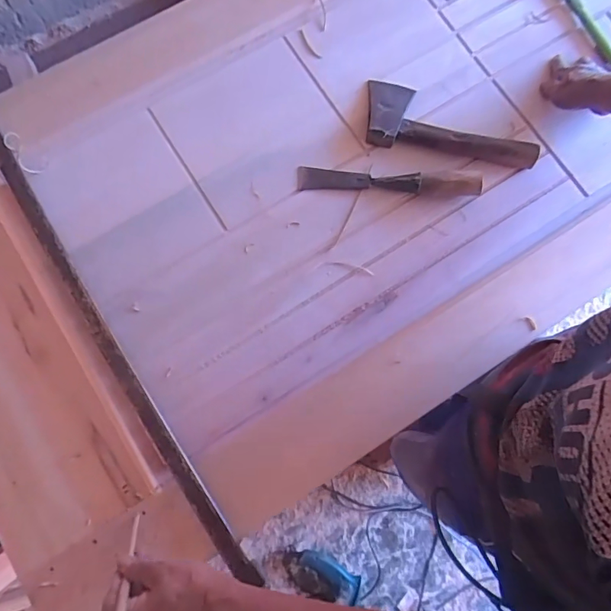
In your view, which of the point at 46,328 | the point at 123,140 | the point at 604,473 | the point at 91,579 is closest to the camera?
the point at 604,473

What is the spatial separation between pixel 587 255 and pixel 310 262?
0.431 m

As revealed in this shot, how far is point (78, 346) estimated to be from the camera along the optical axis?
25.83 inches

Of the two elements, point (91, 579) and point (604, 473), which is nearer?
point (604, 473)

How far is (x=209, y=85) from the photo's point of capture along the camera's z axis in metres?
0.744

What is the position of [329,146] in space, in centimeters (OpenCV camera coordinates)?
(3.9, -25.9, 74.1)

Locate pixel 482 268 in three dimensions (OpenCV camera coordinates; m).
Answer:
(0.275, -0.057, 0.707)

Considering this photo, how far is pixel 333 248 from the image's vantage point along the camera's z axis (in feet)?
2.327

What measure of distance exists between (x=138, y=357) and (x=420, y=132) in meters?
0.552

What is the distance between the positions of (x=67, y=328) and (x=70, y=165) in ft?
0.868

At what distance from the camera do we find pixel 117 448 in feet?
2.092

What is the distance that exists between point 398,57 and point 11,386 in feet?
2.611

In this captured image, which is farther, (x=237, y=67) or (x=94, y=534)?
(x=237, y=67)

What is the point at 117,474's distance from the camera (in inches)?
24.87

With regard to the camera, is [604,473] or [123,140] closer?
[604,473]

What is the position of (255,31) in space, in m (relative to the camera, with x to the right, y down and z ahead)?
(-0.084, -0.461, 0.767)

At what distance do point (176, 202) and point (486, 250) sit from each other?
1.620ft

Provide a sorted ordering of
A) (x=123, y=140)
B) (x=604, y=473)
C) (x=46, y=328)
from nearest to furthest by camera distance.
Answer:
(x=604, y=473) → (x=46, y=328) → (x=123, y=140)

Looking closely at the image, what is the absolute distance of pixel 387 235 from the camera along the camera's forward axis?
0.714 m

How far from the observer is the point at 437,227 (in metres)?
0.714

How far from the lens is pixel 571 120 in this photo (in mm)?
745

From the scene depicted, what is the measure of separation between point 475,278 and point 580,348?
345mm

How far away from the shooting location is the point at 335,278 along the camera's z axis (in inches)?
27.56
